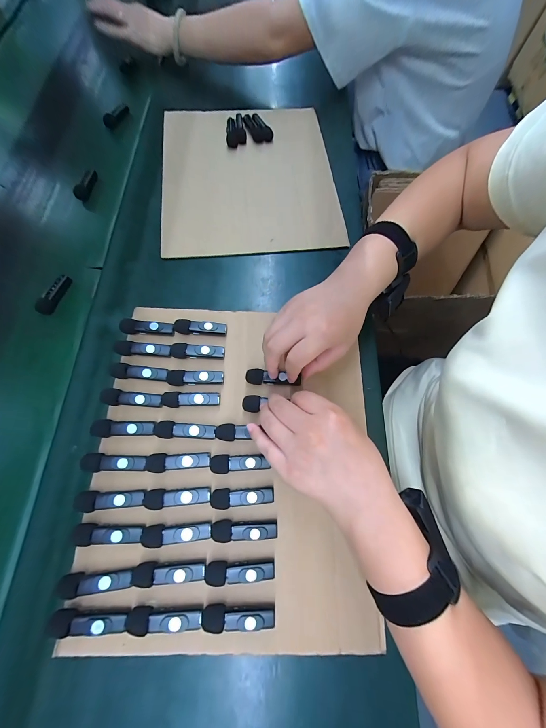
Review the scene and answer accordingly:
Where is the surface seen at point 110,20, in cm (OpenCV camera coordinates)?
(-30.8, -65.0, 49.4)

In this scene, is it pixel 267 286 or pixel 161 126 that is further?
pixel 161 126

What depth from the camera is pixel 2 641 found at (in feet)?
0.85

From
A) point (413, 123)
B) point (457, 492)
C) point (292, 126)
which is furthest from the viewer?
point (413, 123)

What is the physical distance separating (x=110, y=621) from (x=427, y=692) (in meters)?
0.26

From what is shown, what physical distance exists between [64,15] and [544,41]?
6.257 ft

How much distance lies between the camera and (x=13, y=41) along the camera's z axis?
28.32 inches

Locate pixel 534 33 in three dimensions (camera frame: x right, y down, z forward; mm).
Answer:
(1179, -1490, 1179)

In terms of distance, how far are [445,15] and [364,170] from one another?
0.869ft

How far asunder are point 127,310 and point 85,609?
32.5cm

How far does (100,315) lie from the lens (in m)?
0.37

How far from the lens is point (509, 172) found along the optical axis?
0.767 ft

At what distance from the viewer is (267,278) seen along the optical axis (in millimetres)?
399

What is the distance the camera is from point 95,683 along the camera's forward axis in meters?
0.24

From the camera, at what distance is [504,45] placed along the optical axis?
48.4 cm

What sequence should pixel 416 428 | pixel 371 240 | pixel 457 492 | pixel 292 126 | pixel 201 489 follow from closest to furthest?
pixel 457 492 → pixel 201 489 → pixel 371 240 → pixel 416 428 → pixel 292 126

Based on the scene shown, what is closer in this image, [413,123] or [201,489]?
[201,489]

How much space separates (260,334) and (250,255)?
15.6cm

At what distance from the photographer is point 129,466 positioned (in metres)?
0.27

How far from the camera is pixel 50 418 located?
0.33 metres

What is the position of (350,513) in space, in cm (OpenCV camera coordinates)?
(6.4, 12.2, 21.5)

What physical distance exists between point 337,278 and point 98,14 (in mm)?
716
